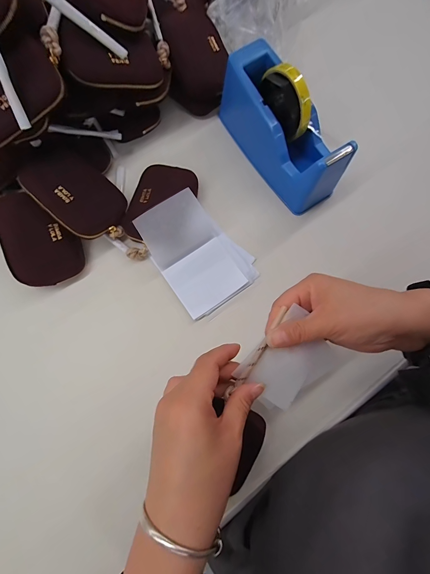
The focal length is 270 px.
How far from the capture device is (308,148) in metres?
0.376

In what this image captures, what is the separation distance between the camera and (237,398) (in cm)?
22.7

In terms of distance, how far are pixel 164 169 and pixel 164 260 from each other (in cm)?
13.2

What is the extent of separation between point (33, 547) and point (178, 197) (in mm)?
678

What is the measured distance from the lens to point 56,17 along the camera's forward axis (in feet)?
0.967

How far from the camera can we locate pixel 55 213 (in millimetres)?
328

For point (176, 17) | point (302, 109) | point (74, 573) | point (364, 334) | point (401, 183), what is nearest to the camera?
point (364, 334)

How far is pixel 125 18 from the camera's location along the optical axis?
0.313 m

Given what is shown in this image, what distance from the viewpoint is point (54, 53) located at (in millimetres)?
287

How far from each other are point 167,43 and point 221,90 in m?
0.088

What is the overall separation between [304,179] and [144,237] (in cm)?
21.4

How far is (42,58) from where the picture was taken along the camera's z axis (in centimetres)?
28.3

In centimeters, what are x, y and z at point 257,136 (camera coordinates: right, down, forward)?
(5.7, -20.2, 36.9)

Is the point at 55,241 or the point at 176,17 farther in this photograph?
the point at 176,17

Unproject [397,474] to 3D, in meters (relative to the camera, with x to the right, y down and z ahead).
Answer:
(0.138, 0.141, 0.207)

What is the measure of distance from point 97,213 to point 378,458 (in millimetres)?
388

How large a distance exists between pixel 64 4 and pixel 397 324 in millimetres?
444

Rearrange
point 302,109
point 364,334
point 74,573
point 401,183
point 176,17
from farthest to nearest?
point 401,183 > point 74,573 > point 176,17 > point 302,109 > point 364,334

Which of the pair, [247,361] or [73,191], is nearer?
[247,361]

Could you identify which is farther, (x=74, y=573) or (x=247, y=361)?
(x=74, y=573)

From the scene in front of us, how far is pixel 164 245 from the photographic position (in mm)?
353

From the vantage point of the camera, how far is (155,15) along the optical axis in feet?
1.252

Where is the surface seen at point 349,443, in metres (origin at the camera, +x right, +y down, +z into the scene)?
(0.124, 0.145, 0.254)
